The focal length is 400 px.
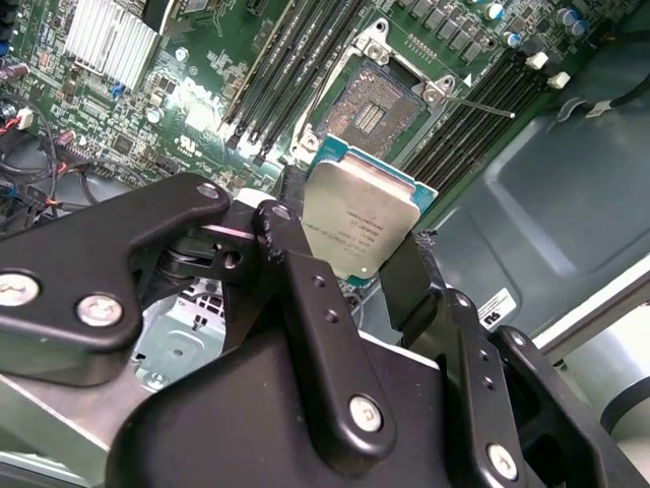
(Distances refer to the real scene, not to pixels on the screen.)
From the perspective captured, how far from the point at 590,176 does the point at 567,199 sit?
0.052ft

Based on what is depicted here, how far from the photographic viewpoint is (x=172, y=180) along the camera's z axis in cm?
9.9

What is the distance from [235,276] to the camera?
0.350 ft

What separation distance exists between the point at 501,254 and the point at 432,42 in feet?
0.45

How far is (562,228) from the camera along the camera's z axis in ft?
0.68

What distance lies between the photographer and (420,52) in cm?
24.9

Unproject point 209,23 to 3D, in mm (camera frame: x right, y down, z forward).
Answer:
(-69, -132, 242)

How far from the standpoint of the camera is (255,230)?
107 millimetres

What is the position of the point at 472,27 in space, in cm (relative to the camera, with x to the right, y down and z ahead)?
(9.0, -12.9, 24.0)

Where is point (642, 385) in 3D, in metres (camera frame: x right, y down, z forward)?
(0.241, 0.109, 0.300)

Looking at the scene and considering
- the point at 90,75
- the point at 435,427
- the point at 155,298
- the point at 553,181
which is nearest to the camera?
the point at 435,427

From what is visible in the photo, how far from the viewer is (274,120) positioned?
27.0 cm

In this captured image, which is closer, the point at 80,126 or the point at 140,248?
the point at 140,248

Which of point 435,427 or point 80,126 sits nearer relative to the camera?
point 435,427

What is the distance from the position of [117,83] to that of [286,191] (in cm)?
19.9

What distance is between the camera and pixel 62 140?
27.1cm

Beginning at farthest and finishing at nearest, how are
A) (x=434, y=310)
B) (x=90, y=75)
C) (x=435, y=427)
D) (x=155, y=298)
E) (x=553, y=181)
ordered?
(x=90, y=75) → (x=553, y=181) → (x=434, y=310) → (x=155, y=298) → (x=435, y=427)

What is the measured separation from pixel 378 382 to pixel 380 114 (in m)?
0.23

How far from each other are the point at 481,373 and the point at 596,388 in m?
0.32

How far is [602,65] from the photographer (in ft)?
0.79

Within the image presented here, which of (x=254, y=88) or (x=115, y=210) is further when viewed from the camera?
(x=254, y=88)

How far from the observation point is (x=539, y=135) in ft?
0.86
